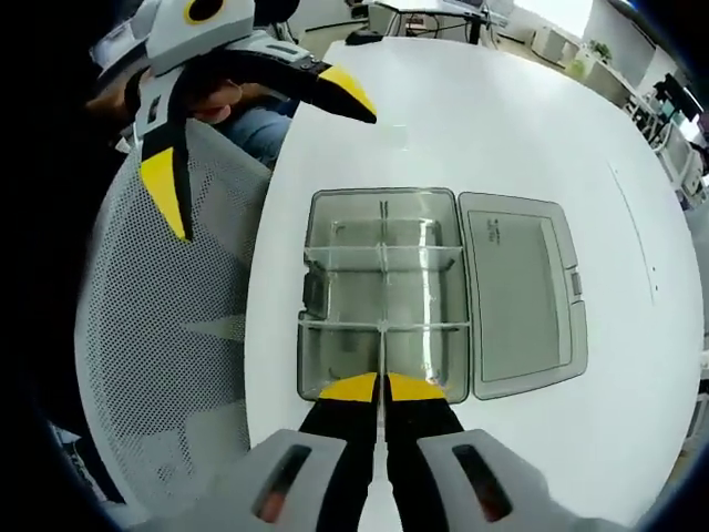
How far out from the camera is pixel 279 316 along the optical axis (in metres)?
0.204

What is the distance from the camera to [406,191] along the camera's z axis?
0.182 m

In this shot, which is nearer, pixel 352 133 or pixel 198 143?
pixel 198 143

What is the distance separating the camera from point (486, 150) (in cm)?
24.6

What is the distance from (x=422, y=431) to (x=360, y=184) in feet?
0.757

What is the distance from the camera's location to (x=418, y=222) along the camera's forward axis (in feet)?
0.714

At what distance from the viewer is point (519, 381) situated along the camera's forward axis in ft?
0.447

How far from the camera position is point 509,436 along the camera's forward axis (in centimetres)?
15.1

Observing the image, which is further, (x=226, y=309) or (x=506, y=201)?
(x=226, y=309)

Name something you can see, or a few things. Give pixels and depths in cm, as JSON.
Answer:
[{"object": "white table", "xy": [465, 122], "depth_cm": 26.5}]

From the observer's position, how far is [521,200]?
7.00 inches

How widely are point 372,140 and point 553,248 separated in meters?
0.238

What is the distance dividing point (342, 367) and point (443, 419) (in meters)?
0.131

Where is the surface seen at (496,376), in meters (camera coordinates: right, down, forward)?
(0.088, 0.075, 0.138)

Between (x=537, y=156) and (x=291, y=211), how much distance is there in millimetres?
335

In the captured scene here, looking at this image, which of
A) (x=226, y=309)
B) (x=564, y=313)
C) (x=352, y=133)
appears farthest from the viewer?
(x=352, y=133)

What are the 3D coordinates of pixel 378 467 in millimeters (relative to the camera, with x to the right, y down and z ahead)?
(5, 175, 155)

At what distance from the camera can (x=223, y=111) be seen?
0.407 ft
